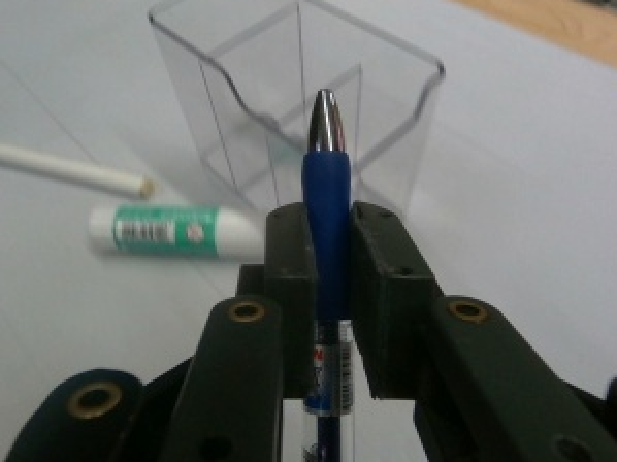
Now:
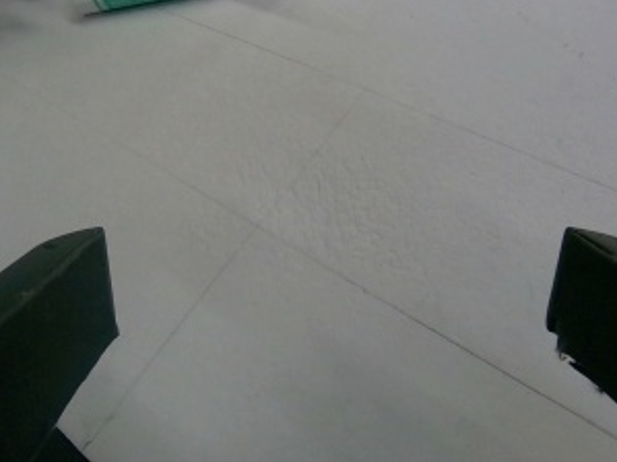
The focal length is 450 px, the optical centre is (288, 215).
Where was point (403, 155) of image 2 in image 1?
out of view
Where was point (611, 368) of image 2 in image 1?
on the gripper
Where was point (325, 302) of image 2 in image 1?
out of view
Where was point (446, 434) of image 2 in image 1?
out of view
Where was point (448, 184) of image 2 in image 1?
out of view
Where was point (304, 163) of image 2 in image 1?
out of view
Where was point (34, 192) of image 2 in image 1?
out of view
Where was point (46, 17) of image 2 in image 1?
[67, 235]
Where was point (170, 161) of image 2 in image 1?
out of view
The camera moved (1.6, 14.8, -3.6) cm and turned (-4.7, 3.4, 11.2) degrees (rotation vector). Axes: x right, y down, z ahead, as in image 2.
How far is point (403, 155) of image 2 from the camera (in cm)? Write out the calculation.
Match in image 1: out of view, so can't triangulate
Estimated depth ≈ 20.8 cm
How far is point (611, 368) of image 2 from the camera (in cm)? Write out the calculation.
Match in image 1: it moves with the camera, so can't triangulate
Estimated depth ≈ 7.8 cm
